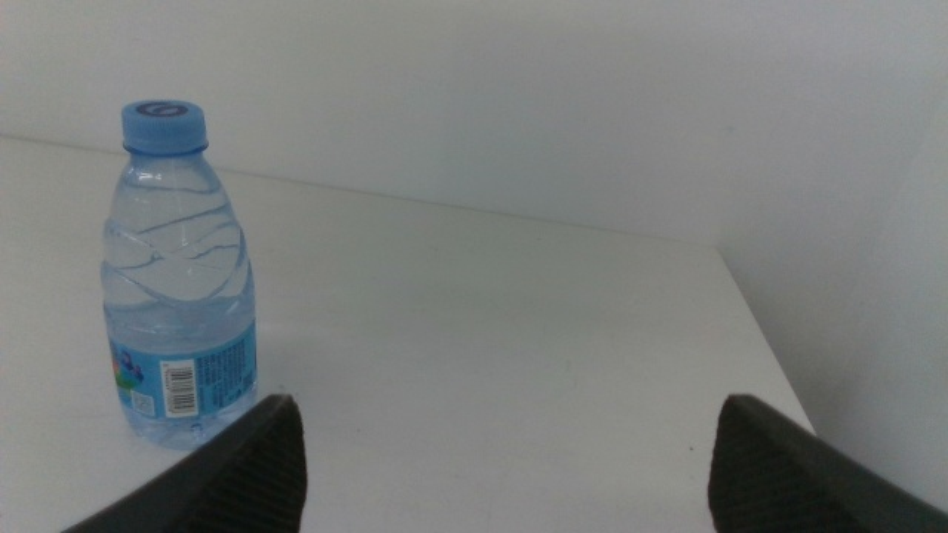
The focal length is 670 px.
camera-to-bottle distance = 28.9 centimetres
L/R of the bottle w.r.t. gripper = Left
